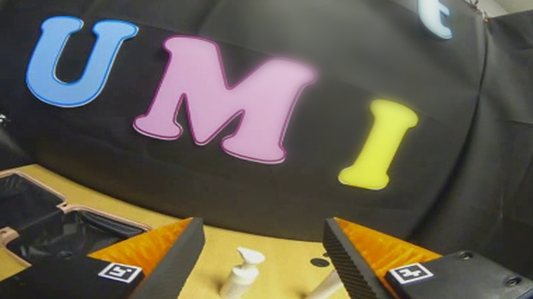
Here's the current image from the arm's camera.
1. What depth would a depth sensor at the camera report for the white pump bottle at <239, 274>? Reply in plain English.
The z-distance from the camera to the white pump bottle at <239, 274> is 37.1 cm.
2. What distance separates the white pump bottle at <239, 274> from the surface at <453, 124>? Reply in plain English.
From the white pump bottle at <239, 274> to the surface at <453, 124> it is 82.2 cm.
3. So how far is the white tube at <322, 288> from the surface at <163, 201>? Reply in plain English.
Taking depth into account, the white tube at <322, 288> and the surface at <163, 201> are 47.9 cm apart.
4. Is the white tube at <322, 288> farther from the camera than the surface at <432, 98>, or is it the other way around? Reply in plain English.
As for the white tube at <322, 288> and the surface at <432, 98>, the farther away is the surface at <432, 98>.
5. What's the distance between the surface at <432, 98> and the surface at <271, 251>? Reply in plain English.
The distance from the surface at <432, 98> to the surface at <271, 251> is 71.9 cm.
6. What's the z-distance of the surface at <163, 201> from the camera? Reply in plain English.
The range from the camera to the surface at <163, 201> is 60.3 cm.
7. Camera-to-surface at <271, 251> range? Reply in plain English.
From the viewpoint of this photo, the surface at <271, 251> is 62.7 cm away.
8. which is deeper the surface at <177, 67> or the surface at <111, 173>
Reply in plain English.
Checking the surface at <177, 67> against the surface at <111, 173>, the farther from the camera turns out to be the surface at <111, 173>.
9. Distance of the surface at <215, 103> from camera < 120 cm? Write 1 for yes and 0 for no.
1
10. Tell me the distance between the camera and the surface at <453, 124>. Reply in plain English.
The image puts the surface at <453, 124> at a depth of 62.4 cm.
